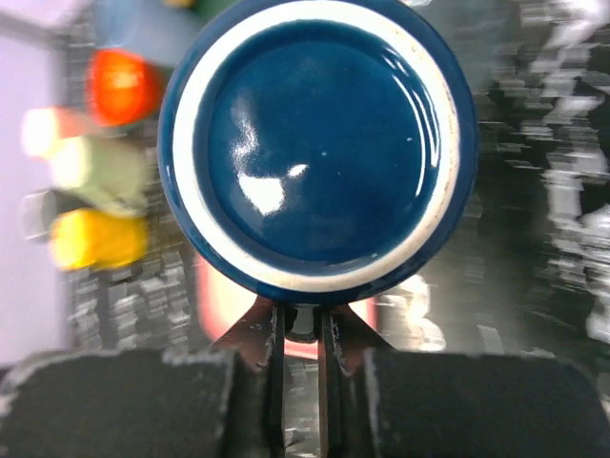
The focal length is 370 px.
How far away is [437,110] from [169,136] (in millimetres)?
62

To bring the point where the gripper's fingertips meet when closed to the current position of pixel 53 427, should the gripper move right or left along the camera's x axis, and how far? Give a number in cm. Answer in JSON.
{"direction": "left", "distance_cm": 1.9}

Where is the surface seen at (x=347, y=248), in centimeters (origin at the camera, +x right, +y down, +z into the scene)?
(0.9, 0.4, 9.2)

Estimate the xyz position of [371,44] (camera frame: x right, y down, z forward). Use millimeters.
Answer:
(14, -42, 82)

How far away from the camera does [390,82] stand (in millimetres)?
85

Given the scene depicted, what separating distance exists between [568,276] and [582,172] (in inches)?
2.70

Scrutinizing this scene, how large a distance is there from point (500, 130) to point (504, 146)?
0.49 inches

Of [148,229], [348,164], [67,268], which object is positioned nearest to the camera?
[348,164]

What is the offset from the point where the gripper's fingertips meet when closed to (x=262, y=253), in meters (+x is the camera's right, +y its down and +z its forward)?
(-0.009, -0.014, -0.058)

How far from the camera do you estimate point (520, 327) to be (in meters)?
0.261

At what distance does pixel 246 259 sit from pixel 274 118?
3.4 cm

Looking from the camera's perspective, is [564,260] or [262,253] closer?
[262,253]

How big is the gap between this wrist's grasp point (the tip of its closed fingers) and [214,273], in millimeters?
342

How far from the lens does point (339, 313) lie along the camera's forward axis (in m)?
0.100

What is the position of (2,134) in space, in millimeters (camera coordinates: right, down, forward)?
(-569, -184, 685)

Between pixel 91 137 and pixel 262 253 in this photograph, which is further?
pixel 91 137

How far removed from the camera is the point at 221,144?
9.0 cm

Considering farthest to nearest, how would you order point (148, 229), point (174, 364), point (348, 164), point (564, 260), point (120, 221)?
1. point (148, 229)
2. point (120, 221)
3. point (564, 260)
4. point (348, 164)
5. point (174, 364)

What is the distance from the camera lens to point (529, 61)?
10.22 inches

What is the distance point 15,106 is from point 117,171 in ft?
1.276

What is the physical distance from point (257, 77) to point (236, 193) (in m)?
0.027

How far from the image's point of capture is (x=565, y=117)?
0.807ft

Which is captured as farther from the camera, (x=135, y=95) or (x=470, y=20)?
(x=135, y=95)

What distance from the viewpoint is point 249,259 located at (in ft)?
0.293

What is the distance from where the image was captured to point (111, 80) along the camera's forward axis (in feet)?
1.597

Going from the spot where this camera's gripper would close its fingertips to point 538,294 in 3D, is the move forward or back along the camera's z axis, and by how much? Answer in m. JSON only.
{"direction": "forward", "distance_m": 0.106}

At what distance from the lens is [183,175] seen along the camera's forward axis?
0.088m
